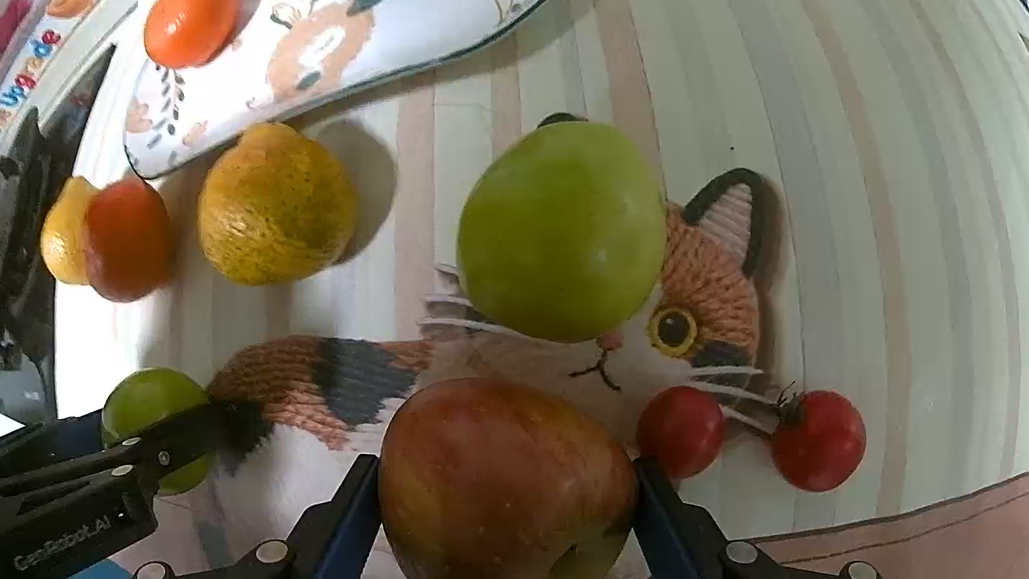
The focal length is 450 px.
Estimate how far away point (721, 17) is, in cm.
12.8
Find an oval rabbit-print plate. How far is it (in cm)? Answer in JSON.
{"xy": [313, 43], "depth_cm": 16.2}
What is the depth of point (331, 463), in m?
0.163
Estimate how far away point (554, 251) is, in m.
0.097
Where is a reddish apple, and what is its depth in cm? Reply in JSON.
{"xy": [505, 494], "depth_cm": 8.1}
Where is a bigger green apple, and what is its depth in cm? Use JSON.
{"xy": [562, 226], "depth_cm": 9.7}
